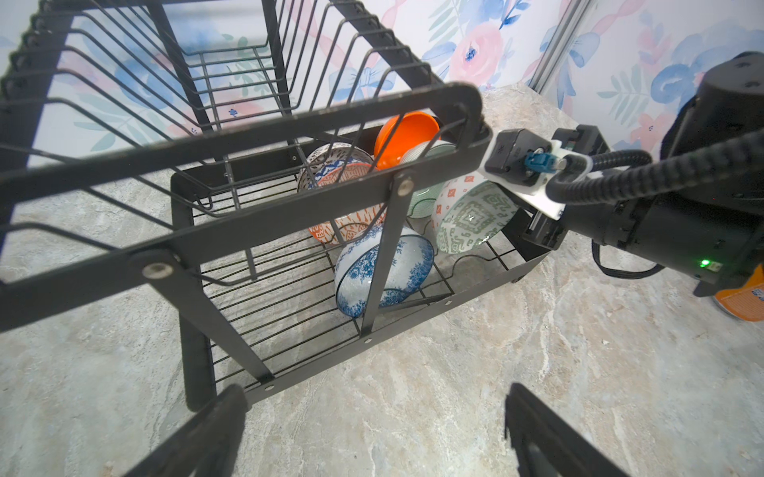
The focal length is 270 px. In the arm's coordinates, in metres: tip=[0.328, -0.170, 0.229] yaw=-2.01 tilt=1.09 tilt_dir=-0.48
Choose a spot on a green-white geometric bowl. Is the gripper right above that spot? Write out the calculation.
Green-white geometric bowl: at (470, 219)
Going straight down, the gripper lands at: (359, 434)
Gap right in the picture ≈ 0.149 m
Gap up in the picture ≈ 0.230 m
Picture right, in the arm's axes = (cos(yaw), sin(yaw)) = (cos(-2.01), sin(-2.01)) = (-0.425, -0.905)
Picture up, in the arm's axes = (-sin(yaw), cos(yaw)) = (0.905, -0.425)
Move = gap right × picture right + gap up × picture up = 0.149 × (-0.425, -0.905) + 0.230 × (0.905, -0.425) = (0.145, -0.233) m
Goal = tip + move = (0.328, -0.170) + (0.145, -0.233) = (0.473, -0.403) m
Distance to move = √(0.145² + (-0.233)²) = 0.274 m
Lined up (within 0.02 m)? 0.274 ≥ 0.02, so no
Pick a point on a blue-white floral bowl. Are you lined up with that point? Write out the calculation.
Blue-white floral bowl: at (409, 264)
Going straight down, the gripper lands at: (359, 434)
Gap right in the picture ≈ 0.056 m
Gap up in the picture ≈ 0.160 m
Picture right, in the arm's axes = (cos(yaw), sin(yaw)) = (cos(-2.01), sin(-2.01)) = (-0.425, -0.905)
Picture up, in the arm's axes = (-sin(yaw), cos(yaw)) = (0.905, -0.425)
Move = gap right × picture right + gap up × picture up = 0.056 × (-0.425, -0.905) + 0.160 × (0.905, -0.425) = (0.121, -0.119) m
Goal = tip + move = (0.328, -0.170) + (0.121, -0.119) = (0.449, -0.289) m
Distance to move = √(0.121² + (-0.119)²) = 0.170 m
Lined up (within 0.02 m)? 0.170 ≥ 0.02, so no
